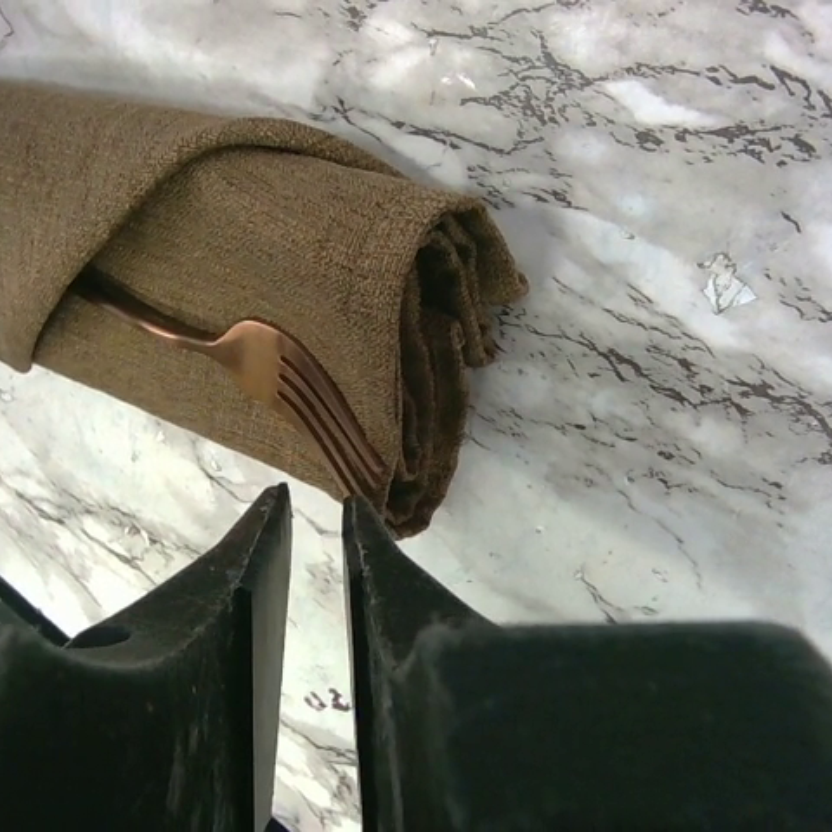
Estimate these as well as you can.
Measured from the fingertips, the thin fork is 3.8 cm away.
Measured from the fingertips, the brown napkin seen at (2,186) is 12.4 cm away.
